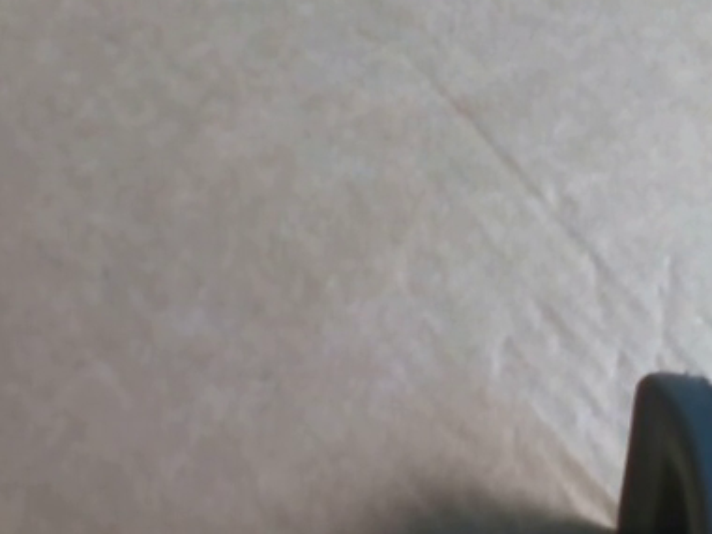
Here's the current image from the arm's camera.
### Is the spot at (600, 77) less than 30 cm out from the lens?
Yes.

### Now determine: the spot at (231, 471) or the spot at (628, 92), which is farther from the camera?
spot at (628, 92)

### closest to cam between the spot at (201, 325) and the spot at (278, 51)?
spot at (201, 325)

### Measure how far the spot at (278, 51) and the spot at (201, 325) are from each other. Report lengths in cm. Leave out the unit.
4.0

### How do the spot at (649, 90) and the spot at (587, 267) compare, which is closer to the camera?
spot at (587, 267)

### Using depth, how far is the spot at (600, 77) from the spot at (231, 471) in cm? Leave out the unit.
8.2

